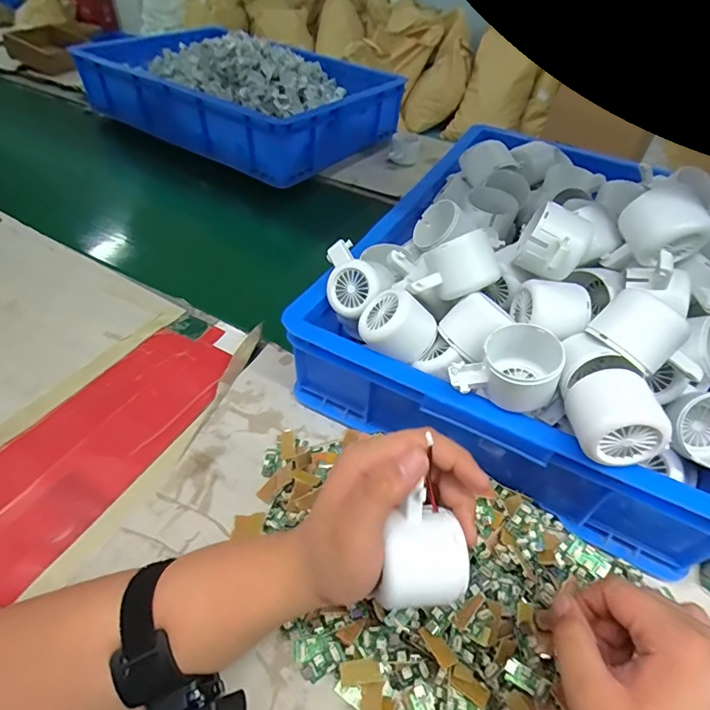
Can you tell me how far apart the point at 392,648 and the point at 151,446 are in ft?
0.955

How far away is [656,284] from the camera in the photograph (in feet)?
1.232

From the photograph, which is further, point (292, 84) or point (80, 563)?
point (292, 84)

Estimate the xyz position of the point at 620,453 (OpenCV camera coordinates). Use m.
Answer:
(0.187, 0.069, 0.320)

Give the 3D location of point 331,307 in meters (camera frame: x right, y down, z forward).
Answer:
(-0.024, -0.048, 0.460)

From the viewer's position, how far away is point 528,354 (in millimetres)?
370

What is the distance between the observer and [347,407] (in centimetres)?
48.1

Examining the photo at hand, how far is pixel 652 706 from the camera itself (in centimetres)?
23.3

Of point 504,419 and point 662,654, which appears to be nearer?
point 662,654

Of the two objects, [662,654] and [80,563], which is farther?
[80,563]

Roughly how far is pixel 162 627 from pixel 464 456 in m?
0.209

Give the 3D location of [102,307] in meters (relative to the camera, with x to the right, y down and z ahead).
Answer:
(-0.342, -0.064, 0.612)

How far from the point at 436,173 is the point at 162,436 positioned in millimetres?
490

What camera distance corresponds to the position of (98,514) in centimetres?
40.7

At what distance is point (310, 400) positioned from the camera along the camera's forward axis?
19.63 inches

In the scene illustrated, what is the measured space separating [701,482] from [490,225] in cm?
31.2

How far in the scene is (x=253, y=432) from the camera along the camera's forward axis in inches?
18.72

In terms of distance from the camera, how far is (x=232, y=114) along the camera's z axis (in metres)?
0.727

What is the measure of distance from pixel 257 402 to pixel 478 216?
31.5 cm

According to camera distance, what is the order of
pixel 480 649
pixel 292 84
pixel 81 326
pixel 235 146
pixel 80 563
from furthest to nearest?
pixel 292 84 > pixel 235 146 > pixel 81 326 > pixel 80 563 > pixel 480 649

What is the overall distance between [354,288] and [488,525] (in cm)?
24.9

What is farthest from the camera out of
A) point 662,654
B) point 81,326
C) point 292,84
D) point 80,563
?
point 292,84

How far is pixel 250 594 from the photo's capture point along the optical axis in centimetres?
26.8
